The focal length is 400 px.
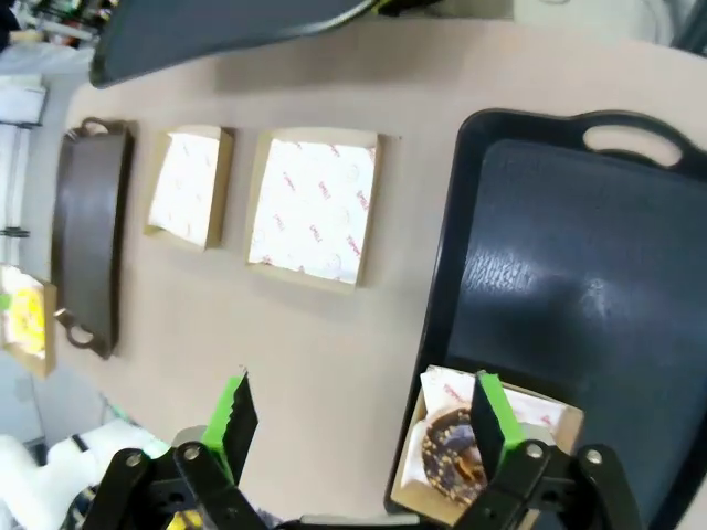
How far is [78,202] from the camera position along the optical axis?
61.8 centimetres

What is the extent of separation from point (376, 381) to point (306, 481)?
16.8cm

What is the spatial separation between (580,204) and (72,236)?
80.6 centimetres

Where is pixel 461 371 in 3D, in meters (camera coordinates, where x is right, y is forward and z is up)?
(0.093, 0.333, -0.085)

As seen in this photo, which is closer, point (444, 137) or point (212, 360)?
point (444, 137)

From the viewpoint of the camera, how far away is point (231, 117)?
1.440ft

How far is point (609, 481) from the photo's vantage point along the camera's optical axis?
0.238 feet

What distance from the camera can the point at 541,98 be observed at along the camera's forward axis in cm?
29.2

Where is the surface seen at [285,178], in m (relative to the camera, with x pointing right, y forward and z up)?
(-0.072, 0.406, 0.100)

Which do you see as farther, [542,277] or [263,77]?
[263,77]

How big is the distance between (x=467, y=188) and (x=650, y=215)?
156mm

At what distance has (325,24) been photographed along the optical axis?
0.21 m

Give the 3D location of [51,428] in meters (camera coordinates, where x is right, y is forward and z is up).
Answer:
(-2.930, 2.875, -1.500)

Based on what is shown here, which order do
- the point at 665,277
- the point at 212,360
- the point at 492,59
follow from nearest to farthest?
the point at 665,277 < the point at 492,59 < the point at 212,360

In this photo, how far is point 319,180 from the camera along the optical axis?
0.39 m

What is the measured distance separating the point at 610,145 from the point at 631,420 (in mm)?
230

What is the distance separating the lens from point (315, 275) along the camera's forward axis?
1.302 feet

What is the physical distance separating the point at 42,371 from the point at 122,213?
0.27 m

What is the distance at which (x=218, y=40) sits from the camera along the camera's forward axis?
25.1 cm

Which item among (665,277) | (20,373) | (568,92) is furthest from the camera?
(20,373)

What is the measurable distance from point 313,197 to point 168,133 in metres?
0.26

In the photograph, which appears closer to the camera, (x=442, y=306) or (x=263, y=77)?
(x=442, y=306)

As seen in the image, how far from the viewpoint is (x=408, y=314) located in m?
0.36
